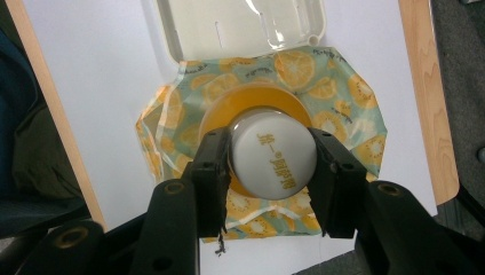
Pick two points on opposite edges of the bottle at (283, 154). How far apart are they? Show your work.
True size ~ 3.1 cm
Edges: (231, 154), (316, 154)
Size in pixels = 316 - 231 = 85 px
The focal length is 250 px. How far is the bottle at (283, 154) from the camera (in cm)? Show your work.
Distance from the camera = focal length * true size / size in pixels = 250 * 3.1 / 85 = 9.1 cm
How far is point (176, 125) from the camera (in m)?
0.286
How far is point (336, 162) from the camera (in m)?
0.080
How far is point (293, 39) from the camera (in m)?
0.352
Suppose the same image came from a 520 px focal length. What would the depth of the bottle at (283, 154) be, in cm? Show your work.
Distance from the camera = focal length * true size / size in pixels = 520 * 3.1 / 85 = 19.0 cm
